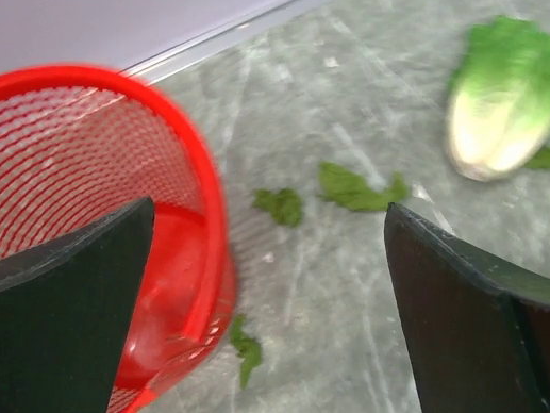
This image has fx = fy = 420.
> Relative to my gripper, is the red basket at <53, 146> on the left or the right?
From what I can see, left.
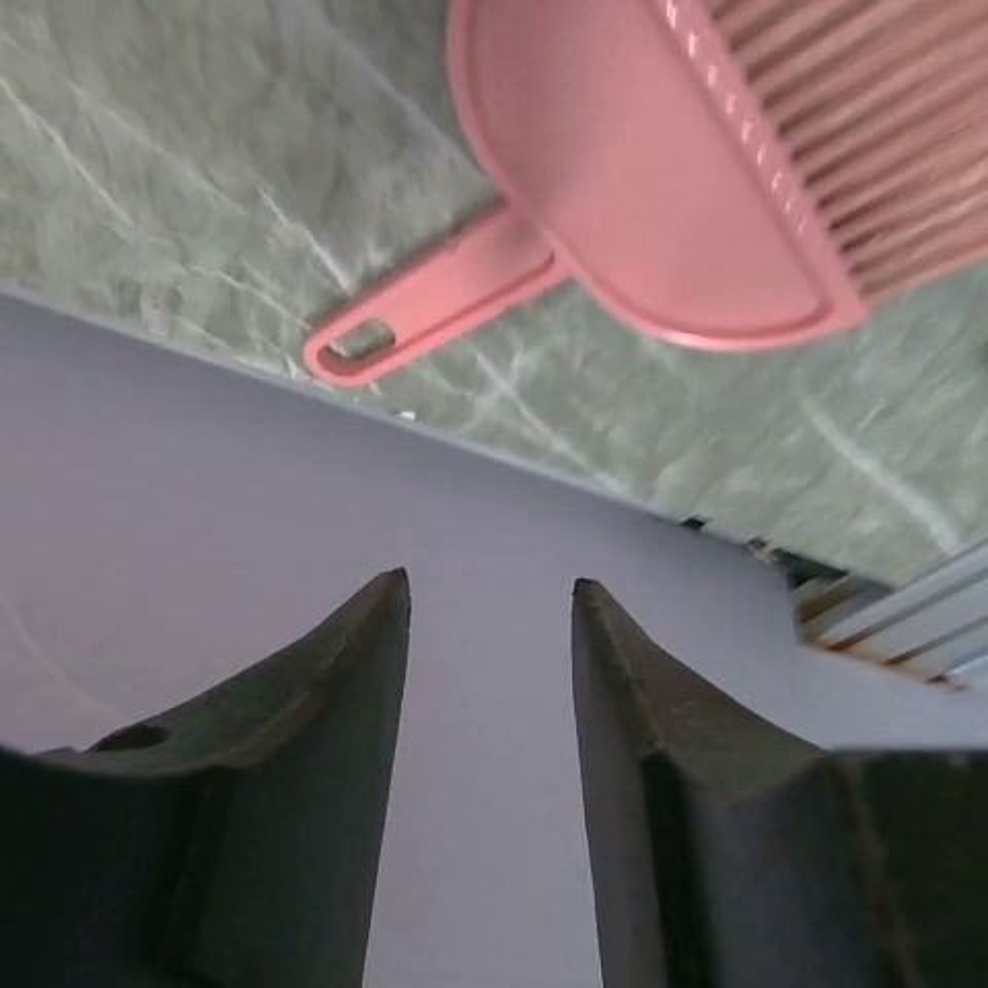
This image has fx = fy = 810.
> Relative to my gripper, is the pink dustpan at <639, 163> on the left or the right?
From what I can see, right.
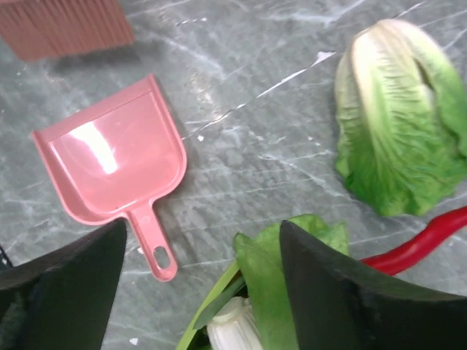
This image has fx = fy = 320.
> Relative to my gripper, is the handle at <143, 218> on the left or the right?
From what I can see, left.
